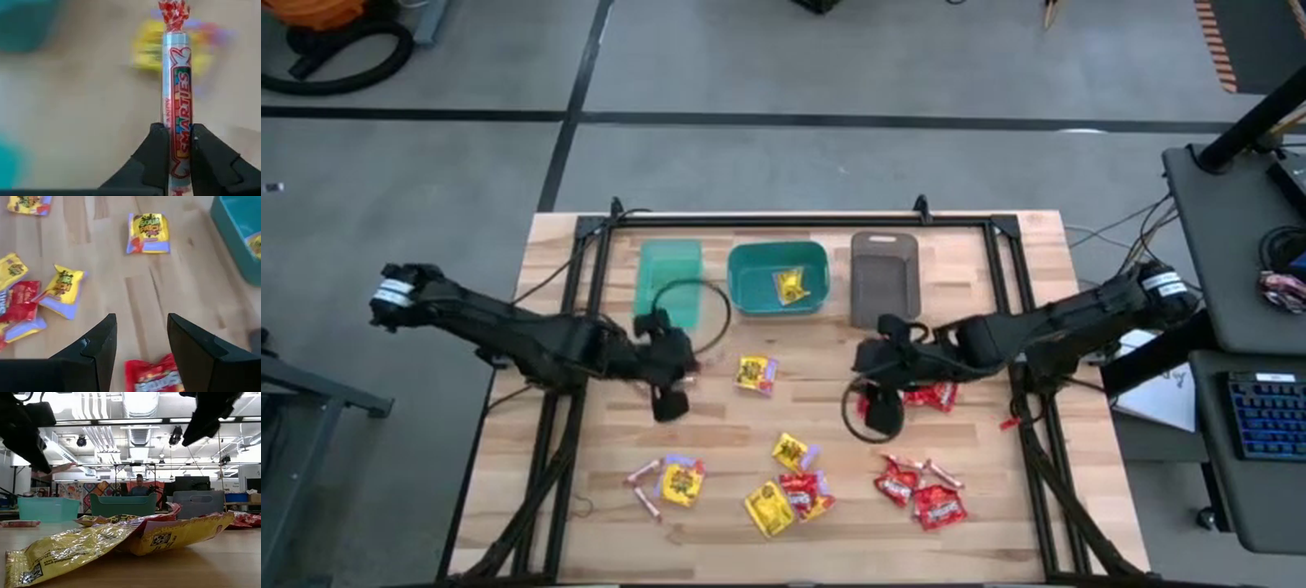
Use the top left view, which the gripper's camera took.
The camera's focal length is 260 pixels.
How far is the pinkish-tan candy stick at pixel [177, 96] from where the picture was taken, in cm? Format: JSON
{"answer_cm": 10.2}
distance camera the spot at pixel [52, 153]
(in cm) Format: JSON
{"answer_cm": 23.0}
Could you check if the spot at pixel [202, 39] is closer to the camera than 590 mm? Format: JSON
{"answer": true}
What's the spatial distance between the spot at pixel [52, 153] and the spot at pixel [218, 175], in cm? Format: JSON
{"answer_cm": 19.2}
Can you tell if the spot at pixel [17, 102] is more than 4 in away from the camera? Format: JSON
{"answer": true}
